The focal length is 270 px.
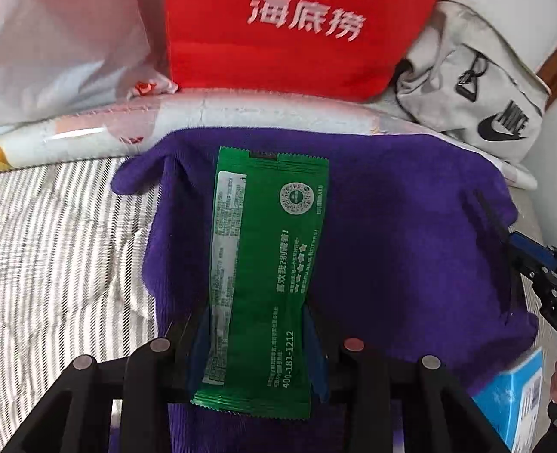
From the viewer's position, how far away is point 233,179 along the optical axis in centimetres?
11.5

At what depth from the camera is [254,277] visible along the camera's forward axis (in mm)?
105

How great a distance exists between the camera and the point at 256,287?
0.343 feet

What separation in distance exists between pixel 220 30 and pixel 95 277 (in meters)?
0.21

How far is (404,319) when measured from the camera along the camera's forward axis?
0.566 ft

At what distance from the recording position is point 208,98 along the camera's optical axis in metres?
0.17

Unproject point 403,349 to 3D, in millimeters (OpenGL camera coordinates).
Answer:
(93, -89, -162)

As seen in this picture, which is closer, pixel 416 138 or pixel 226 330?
pixel 226 330

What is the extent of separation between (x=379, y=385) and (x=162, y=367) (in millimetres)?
63

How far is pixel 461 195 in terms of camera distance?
22.9 cm

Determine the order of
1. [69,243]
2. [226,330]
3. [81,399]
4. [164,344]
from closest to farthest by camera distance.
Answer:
[81,399], [164,344], [226,330], [69,243]

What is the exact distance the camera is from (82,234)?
0.15 m

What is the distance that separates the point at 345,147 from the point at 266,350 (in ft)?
0.48

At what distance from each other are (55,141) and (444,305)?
33.6 cm

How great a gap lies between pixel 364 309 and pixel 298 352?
82mm

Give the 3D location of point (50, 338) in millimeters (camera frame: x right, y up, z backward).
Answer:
(-147, -74, -112)

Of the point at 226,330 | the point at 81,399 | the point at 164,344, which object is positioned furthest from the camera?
the point at 226,330

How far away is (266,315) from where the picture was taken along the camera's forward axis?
104 millimetres

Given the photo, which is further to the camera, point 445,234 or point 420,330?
point 445,234

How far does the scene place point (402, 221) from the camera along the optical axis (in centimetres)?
20.7

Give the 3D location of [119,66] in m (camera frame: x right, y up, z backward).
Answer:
(-0.122, 0.128, -0.152)

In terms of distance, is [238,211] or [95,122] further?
[95,122]

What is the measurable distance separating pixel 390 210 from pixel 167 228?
0.17m
